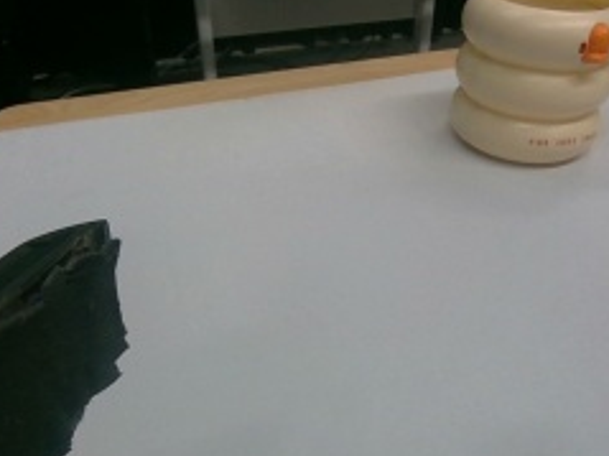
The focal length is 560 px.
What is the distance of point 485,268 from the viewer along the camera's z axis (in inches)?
10.97

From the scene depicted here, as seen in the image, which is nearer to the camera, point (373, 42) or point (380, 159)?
point (380, 159)

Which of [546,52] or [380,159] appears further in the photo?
[380,159]

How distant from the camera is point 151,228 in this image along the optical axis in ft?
1.020

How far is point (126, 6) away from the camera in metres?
1.593

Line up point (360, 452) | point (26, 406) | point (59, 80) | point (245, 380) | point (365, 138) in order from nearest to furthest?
point (26, 406), point (360, 452), point (245, 380), point (365, 138), point (59, 80)

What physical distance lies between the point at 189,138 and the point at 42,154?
0.096 m

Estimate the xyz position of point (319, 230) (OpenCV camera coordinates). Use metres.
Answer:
(0.009, 0.001, 0.307)

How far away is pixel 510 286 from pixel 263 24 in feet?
5.502

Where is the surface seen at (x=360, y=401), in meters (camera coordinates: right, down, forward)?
(0.022, 0.068, 0.218)

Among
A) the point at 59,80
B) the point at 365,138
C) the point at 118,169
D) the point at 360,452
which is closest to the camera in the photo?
the point at 360,452

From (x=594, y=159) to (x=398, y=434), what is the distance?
0.861 feet

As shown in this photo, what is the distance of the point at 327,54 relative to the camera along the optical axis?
220.6 cm

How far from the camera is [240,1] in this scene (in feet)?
5.607

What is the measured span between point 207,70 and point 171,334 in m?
1.609

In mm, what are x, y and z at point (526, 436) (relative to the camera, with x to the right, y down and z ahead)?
(83, 79, 203)

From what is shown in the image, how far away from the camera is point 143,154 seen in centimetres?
37.7

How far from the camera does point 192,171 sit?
35.9cm

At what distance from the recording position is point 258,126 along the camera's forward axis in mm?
411

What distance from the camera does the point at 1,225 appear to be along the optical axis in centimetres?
31.4

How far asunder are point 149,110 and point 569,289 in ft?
1.188

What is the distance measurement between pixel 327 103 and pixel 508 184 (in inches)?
6.50

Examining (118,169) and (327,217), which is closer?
(327,217)
